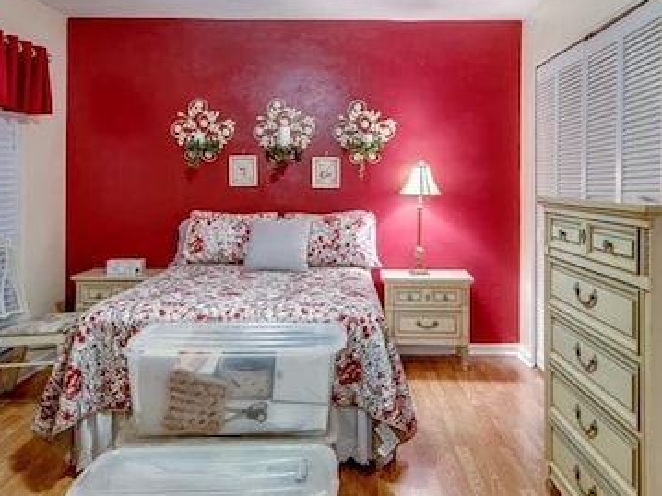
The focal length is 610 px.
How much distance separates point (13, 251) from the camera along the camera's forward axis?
159 inches

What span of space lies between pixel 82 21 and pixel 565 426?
14.1 ft

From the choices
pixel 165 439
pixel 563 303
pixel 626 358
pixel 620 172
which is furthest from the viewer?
pixel 620 172

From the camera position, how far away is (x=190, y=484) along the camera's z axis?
2122 millimetres

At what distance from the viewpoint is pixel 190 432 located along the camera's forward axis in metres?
2.46

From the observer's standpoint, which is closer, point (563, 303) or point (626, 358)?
point (626, 358)

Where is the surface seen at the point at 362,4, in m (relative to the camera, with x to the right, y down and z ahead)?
(0.22, -1.66, 4.07)

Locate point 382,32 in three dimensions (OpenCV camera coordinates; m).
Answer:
(0.39, -1.60, 4.44)

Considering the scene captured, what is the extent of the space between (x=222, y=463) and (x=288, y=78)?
3.04m

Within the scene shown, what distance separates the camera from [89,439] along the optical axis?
2.76m

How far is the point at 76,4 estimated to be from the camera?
426 cm

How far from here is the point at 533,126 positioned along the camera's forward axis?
13.8ft

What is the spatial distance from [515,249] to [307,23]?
7.55 ft

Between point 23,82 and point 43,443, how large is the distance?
7.22 ft

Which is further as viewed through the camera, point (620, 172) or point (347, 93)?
point (347, 93)

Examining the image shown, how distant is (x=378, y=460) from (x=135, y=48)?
3464mm

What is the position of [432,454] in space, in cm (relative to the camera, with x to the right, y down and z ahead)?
(48, 96, 286)

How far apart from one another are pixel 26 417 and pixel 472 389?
252 centimetres

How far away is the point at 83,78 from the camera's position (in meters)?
4.64

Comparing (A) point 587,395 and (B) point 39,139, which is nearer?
(A) point 587,395

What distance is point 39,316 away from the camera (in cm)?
431

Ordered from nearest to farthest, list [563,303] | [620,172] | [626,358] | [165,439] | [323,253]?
[626,358]
[563,303]
[165,439]
[620,172]
[323,253]

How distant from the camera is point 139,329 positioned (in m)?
2.73
